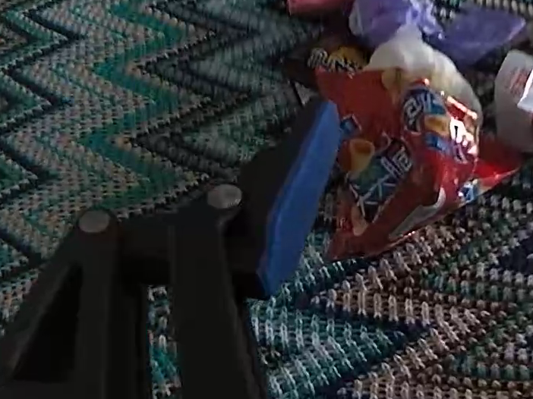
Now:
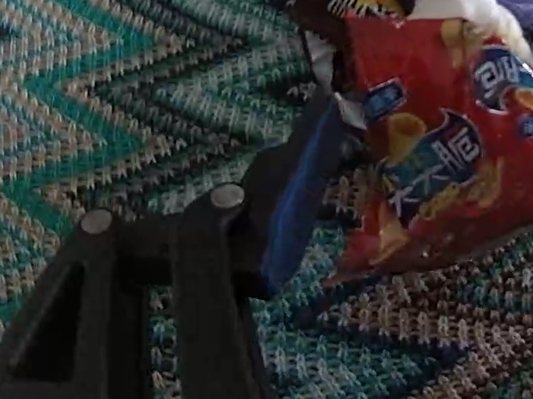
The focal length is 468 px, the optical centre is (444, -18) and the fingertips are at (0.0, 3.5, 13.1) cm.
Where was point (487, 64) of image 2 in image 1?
[410, 100]
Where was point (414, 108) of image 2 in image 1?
[367, 135]
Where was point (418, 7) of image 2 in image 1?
[373, 58]
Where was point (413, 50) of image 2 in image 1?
[364, 93]
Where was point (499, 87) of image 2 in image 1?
[417, 116]
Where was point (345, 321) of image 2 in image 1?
[331, 303]
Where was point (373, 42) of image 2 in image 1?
[336, 89]
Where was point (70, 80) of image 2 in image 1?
[117, 135]
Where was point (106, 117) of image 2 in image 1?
[147, 161]
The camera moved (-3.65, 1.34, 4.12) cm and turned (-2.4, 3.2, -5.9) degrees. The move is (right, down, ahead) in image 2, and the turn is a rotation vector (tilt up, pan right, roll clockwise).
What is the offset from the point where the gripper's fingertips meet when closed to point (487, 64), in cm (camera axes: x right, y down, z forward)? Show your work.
Match in image 1: (410, 100)
Lens distortion: small
Corrected for the turn = (410, 100) rotated by (2.4, -3.2, 5.9) degrees = (373, 75)
Shift in x = 373 − 487 = -114 px
Pixels from centre = 373 − 444 = -71 px
Depth = (focal length × move right − pixels from centre × move ahead) / shift = (468 × (-3.65) − (-71) × 4.12) / (-114) = (-1708.2 − (-292.52)) / (-114) = -1415.68 / (-114) = 12.4 cm
Right of the camera = (x − centre x) × depth / focal length = (487 − 444) × 12.4 / 468 = 1.1 cm
Down from the camera = (y − centre y) × depth / focal length = (64 − (-18)) × 12.4 / 468 = 2.2 cm
Offset = (right, down, depth) − fingertips = (1.1, 2.2, 12.4) − (0.0, 3.5, 13.1) = (1.1, -1.3, -0.7) cm
Is that point where the fingertips would close? maybe
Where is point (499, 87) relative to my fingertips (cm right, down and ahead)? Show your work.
Match in image 1: (417, 116)
Lens distortion: small
Corrected for the turn = (417, 116) rotated by (2.4, -3.2, 5.9) degrees = (379, 91)
Shift in x = 379 − 499 = -120 px
Pixels from centre = 379 − 444 = -65 px
Depth = (focal length × move right − pixels from centre × move ahead) / shift = (468 × (-3.65) − (-65) × 4.12) / (-120) = (-1708.2 − (-267.8)) / (-120) = -1440.4 / (-120) = 12.0 cm
Right of the camera = (x − centre x) × depth / focal length = (499 − 444) × 12.0 / 468 = 1.4 cm
Down from the camera = (y − centre y) × depth / focal length = (87 − (-18)) × 12.0 / 468 = 2.7 cm
Offset = (right, down, depth) − fingertips = (1.4, 2.7, 12.0) − (0.0, 3.5, 13.1) = (1.4, -0.8, -1.1) cm
Is that point where the fingertips would close? yes
